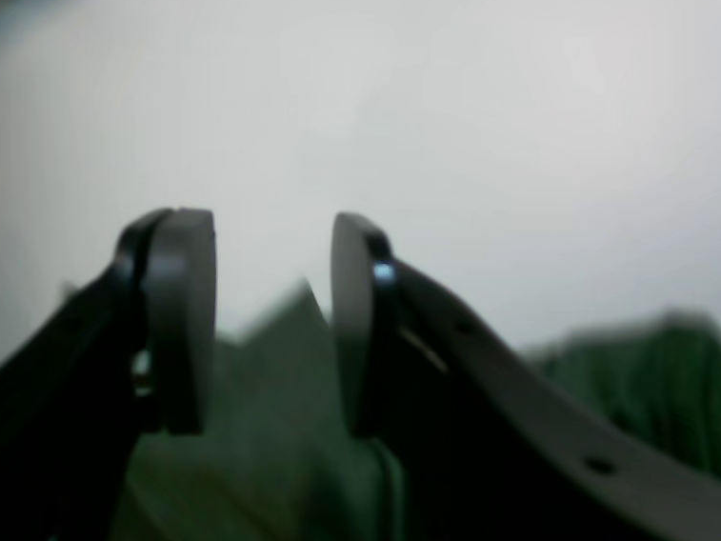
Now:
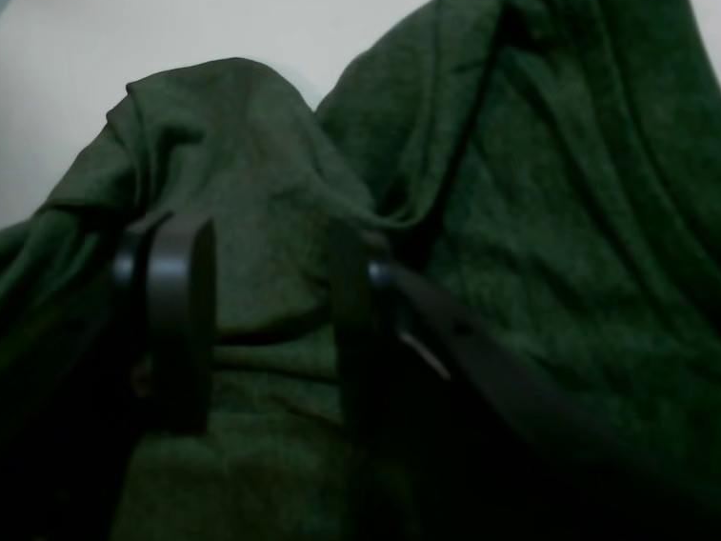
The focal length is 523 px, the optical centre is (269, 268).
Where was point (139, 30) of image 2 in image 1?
[177, 151]
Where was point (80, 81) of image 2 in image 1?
[100, 171]
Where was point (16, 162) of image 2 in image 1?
[11, 224]
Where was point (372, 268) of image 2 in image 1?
on the gripper
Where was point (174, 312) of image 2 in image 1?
on the gripper
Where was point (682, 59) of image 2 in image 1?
out of view
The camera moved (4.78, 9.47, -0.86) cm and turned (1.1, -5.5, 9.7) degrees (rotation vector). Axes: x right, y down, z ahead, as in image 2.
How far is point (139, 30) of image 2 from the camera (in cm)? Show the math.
Same point in image 1: (177, 151)
Lens distortion: small
Without the rotation = (177, 151) rotated by (-1.1, 5.5, -9.7) degrees = (211, 176)
Parallax in y = 176 - 30 = 146 px
Pixels from centre = 176 - 268 = -92 px
Depth = (focal length * move down - pixels from centre * move ahead) / parallax = (523 * 9.47 - (-92) * (-0.86)) / 146 = (4952.81 - 79.12) / 146 = 4873.69 / 146 = 33.4 cm
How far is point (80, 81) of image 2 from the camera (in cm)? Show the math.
Same point in image 1: (100, 171)
Lens distortion: small
Without the rotation = (100, 171) rotated by (-1.1, 5.5, -9.7) degrees = (142, 209)
Parallax in y = 209 - 81 = 128 px
Pixels from centre = 209 - 268 = -59 px
Depth = (focal length * move down - pixels from centre * move ahead) / parallax = (523 * 9.47 - (-59) * (-0.86)) / 128 = (4952.81 - 50.74) / 128 = 4902.07 / 128 = 38.3 cm
